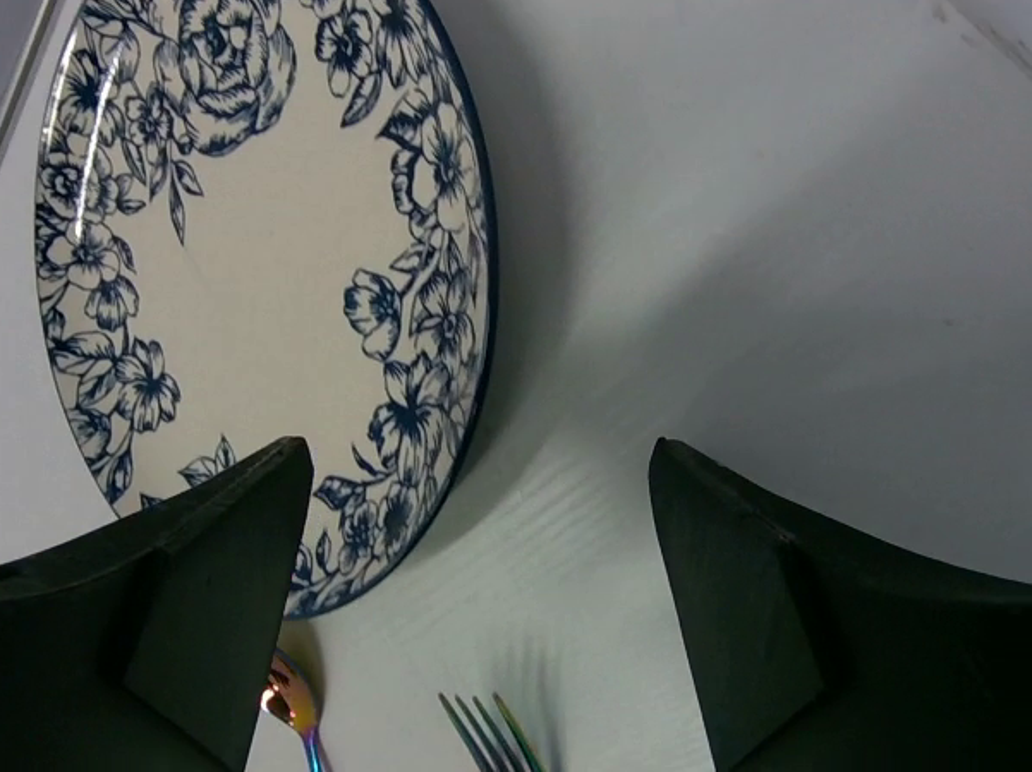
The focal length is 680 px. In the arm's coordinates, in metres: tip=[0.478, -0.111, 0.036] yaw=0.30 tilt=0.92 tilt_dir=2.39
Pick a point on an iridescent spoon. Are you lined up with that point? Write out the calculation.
Iridescent spoon: pixel (289, 702)
Spot straight below the gripper: (539, 430)
Gap right in the image ≈ -0.092 m
Gap up in the image ≈ -0.102 m
Image right, in the arm's axes = (cos(yaw), sin(yaw)) = (cos(0.30), sin(0.30)) = (0.955, 0.296)
Image up, in the arm's axes = (-sin(yaw), cos(yaw)) = (-0.296, 0.955)
Move = gap right * image right + gap up * image up = -0.092 * (0.955, 0.296) + (-0.102) * (-0.296, 0.955) = (-0.058, -0.125) m
Goal = tip + move = (0.478, -0.111) + (-0.058, -0.125) = (0.420, -0.236) m
Length of the move = sqrt((-0.058)^2 + (-0.125)^2) = 0.138 m
Lined up (within 0.02 m)? 0.138 >= 0.02, so no
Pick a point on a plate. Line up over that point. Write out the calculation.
Plate: pixel (267, 247)
Spot straight below the gripper: (539, 430)
Gap right in the image ≈ -0.098 m
Gap up in the image ≈ 0.050 m
Image right, in the arm's axes = (cos(yaw), sin(yaw)) = (cos(0.30), sin(0.30)) = (0.955, 0.296)
Image up, in the arm's axes = (-sin(yaw), cos(yaw)) = (-0.296, 0.955)
Move = gap right * image right + gap up * image up = -0.098 * (0.955, 0.296) + 0.050 * (-0.296, 0.955) = (-0.108, 0.019) m
Goal = tip + move = (0.478, -0.111) + (-0.108, 0.019) = (0.370, -0.092) m
Length of the move = sqrt((-0.108)^2 + 0.019^2) = 0.110 m
Lined up before moving (within 0.02 m)? 0.110 >= 0.02, so no
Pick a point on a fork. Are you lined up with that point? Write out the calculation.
Fork: pixel (488, 745)
Spot straight below the gripper: (539, 430)
Gap right in the image ≈ -0.016 m
Gap up in the image ≈ -0.092 m
Image right, in the arm's axes = (cos(yaw), sin(yaw)) = (cos(0.30), sin(0.30)) = (0.955, 0.296)
Image up, in the arm's axes = (-sin(yaw), cos(yaw)) = (-0.296, 0.955)
Move = gap right * image right + gap up * image up = -0.016 * (0.955, 0.296) + (-0.092) * (-0.296, 0.955) = (0.012, -0.093) m
Goal = tip + move = (0.478, -0.111) + (0.012, -0.093) = (0.490, -0.204) m
Length of the move = sqrt(0.012^2 + (-0.093)^2) = 0.094 m
Lined up (within 0.02 m)? 0.094 >= 0.02, so no
